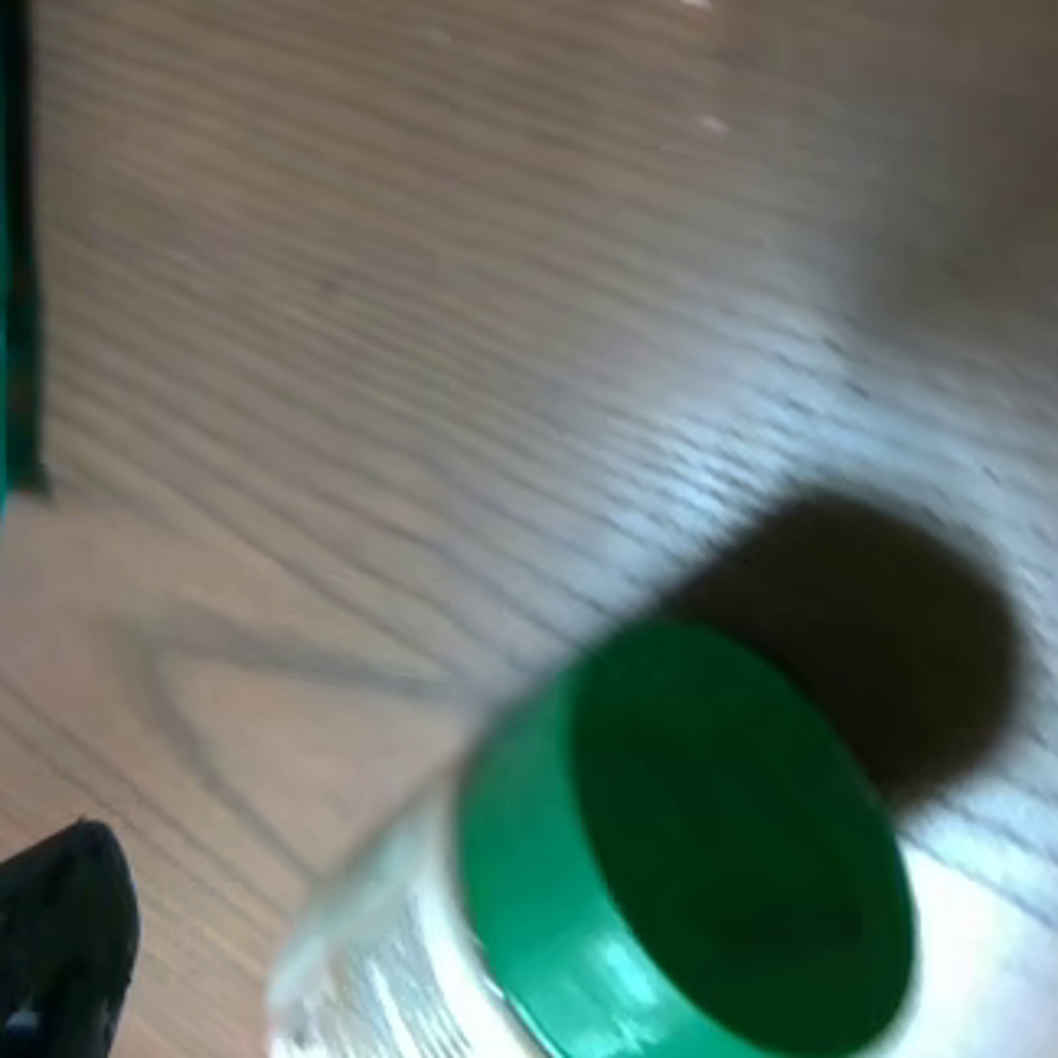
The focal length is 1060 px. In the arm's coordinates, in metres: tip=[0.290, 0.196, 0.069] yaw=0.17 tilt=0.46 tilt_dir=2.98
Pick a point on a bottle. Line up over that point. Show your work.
Bottle: pixel (605, 938)
Where the gripper would land: (872, 618)
Error right in the image ~ -0.014 m
Error up in the image ~ -0.021 m
Image right, in the arm's axes = (cos(yaw), sin(yaw)) = (cos(0.17), sin(0.17)) = (0.986, 0.169)
Image up, in the arm's axes = (-sin(yaw), cos(yaw)) = (-0.169, 0.986)
Move = error right * image right + error up * image up = -0.014 * (0.986, 0.169) + (-0.021) * (-0.169, 0.986) = (-0.010, -0.023) m
New position = tip + move = (0.290, 0.196) + (-0.010, -0.023) = (0.280, 0.173) m
Distance to move = sqrt((-0.010)**2 + (-0.023)**2) = 0.025 m
Already lined up (within 0.02 m)? 0.025 >= 0.02, so no
